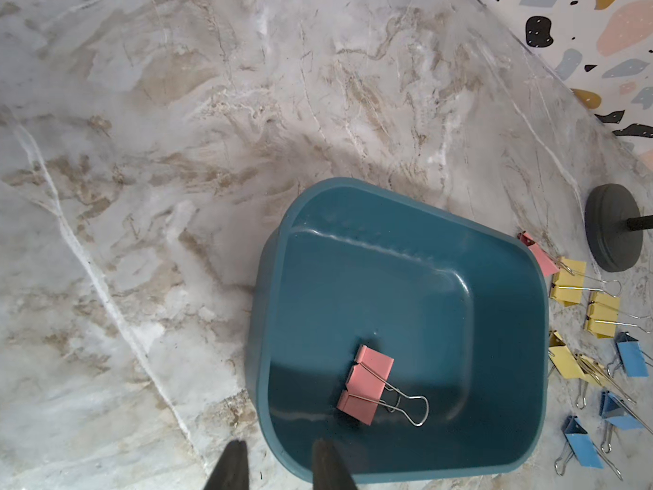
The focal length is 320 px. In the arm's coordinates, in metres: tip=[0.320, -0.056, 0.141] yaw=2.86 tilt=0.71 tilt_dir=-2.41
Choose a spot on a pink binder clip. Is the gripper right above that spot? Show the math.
Pink binder clip: pixel (367, 381)
Spot straight below the gripper: (202, 375)
Gap right in the picture: about 0.122 m
Gap up in the picture: about -0.011 m
Picture right, in the arm's axes = (cos(yaw), sin(yaw)) = (cos(2.86), sin(2.86)) = (-0.961, 0.278)
Picture up, in the arm's axes = (-sin(yaw), cos(yaw)) = (-0.278, -0.961)
Move = gap right * picture right + gap up * picture up = 0.122 * (-0.961, 0.278) + (-0.011) * (-0.278, -0.961) = (-0.114, 0.044) m
Goal = tip + move = (0.320, -0.056) + (-0.114, 0.044) = (0.206, -0.012) m
Length of the move = sqrt((-0.114)^2 + 0.044^2) = 0.122 m
Lined up (within 0.02 m)? 0.122 >= 0.02, so no
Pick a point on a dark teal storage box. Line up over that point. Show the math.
Dark teal storage box: pixel (379, 271)
Spot straight below the gripper: (202, 375)
Gap right in the picture: about 0.148 m
Gap up in the picture: about 0.071 m
Picture right, in the arm's axes = (cos(yaw), sin(yaw)) = (cos(2.86), sin(2.86)) = (-0.961, 0.278)
Picture up, in the arm's axes = (-sin(yaw), cos(yaw)) = (-0.278, -0.961)
Move = gap right * picture right + gap up * picture up = 0.148 * (-0.961, 0.278) + 0.071 * (-0.278, -0.961) = (-0.162, -0.027) m
Goal = tip + move = (0.320, -0.056) + (-0.162, -0.027) = (0.158, -0.083) m
Length of the move = sqrt((-0.162)^2 + (-0.027)^2) = 0.164 m
Lined up before the move (within 0.02 m)? 0.164 >= 0.02, so no
